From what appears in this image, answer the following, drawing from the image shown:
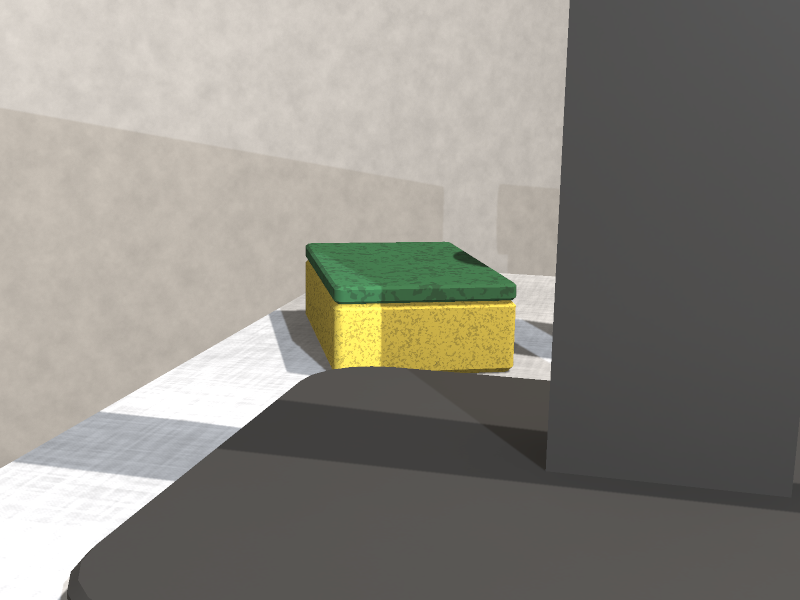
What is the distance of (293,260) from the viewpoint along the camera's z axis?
288.8cm

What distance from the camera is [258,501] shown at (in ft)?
0.72

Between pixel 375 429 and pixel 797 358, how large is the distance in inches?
4.18

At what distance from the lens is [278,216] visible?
2.84 m

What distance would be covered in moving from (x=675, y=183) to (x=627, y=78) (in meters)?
0.03

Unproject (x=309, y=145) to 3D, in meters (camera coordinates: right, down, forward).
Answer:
(-0.253, -0.432, 2.848)

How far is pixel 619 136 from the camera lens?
223mm

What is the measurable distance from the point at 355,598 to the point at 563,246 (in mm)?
93

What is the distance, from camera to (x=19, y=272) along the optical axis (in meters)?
2.51

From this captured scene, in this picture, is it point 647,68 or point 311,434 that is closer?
point 647,68

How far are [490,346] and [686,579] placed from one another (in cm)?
17.3

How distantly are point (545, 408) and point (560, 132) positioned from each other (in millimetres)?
3104

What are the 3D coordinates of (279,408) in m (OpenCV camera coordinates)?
(-0.034, 0.030, 0.285)

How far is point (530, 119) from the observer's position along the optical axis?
3230mm

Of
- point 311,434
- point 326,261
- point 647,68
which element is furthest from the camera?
point 326,261

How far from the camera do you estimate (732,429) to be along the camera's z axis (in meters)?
0.23

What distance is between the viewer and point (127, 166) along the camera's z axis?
259.5cm

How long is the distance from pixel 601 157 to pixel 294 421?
0.357 ft

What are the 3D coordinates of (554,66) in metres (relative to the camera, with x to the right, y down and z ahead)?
(0.491, -0.742, 3.240)

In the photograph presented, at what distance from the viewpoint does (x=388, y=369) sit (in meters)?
0.33

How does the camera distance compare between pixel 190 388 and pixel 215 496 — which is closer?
pixel 215 496

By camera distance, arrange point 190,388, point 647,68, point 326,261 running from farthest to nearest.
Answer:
point 326,261
point 190,388
point 647,68

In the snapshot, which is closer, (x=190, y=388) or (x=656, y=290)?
(x=656, y=290)
